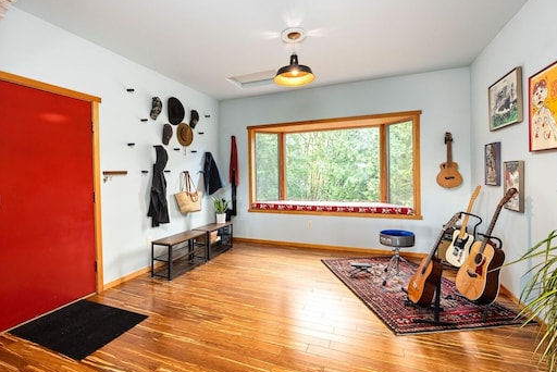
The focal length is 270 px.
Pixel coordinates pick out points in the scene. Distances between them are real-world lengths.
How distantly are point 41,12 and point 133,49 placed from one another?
857 millimetres

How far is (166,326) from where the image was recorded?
2.26 metres

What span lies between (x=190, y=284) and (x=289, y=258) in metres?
1.58

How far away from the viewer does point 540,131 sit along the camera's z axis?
2256 mm

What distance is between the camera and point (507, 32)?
2723mm

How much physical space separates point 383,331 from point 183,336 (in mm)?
1596

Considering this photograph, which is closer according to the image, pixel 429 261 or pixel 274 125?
pixel 429 261

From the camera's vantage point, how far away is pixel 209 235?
158 inches

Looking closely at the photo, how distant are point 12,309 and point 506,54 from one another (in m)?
5.08

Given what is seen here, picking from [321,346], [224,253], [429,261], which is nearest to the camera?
[321,346]

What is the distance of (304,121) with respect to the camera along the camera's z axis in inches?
182

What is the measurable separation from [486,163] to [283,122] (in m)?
2.87

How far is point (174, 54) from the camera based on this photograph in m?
3.05

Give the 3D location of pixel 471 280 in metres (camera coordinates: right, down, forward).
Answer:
(1.60, 0.78, 2.41)

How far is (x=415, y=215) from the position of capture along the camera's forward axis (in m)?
4.18

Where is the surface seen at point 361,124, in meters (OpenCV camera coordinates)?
(1.39, -1.05, 4.63)

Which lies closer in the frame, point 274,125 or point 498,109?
point 498,109

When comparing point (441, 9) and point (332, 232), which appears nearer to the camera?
point (441, 9)

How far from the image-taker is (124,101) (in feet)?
10.1

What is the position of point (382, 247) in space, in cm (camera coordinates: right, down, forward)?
(158, 94, 434)

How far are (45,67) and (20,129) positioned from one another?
626 millimetres

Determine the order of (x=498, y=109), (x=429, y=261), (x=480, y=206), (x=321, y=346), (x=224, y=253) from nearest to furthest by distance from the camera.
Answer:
(x=321, y=346)
(x=429, y=261)
(x=498, y=109)
(x=480, y=206)
(x=224, y=253)

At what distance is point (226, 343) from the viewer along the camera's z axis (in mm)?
2066
